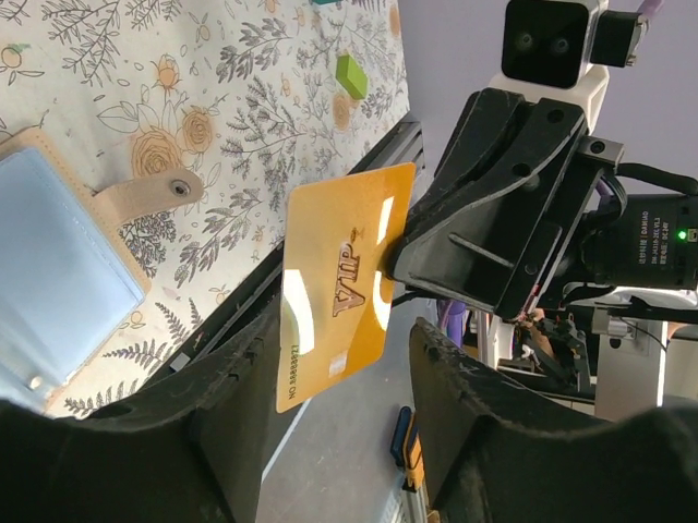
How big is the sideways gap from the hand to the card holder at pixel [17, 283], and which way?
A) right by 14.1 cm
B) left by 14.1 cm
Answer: B)
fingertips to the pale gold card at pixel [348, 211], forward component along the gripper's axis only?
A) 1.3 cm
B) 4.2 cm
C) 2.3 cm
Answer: C)
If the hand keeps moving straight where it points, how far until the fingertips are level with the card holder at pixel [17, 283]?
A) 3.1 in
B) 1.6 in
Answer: B)
